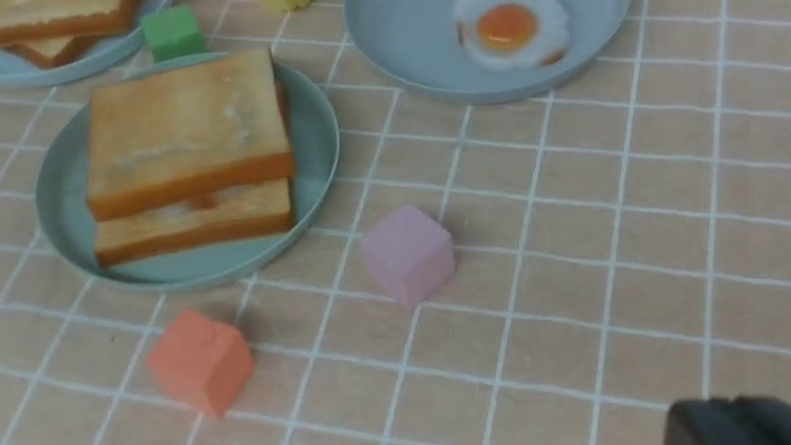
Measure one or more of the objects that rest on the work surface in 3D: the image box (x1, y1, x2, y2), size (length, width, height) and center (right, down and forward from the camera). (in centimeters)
orange cube: [146, 310, 254, 419], [3.8, 3.8, 3.8], [-9.7, 7.5, 48.1] cm
purple cube: [360, 205, 455, 309], [4.0, 3.5, 3.7], [0.7, 2.1, 50.6] cm

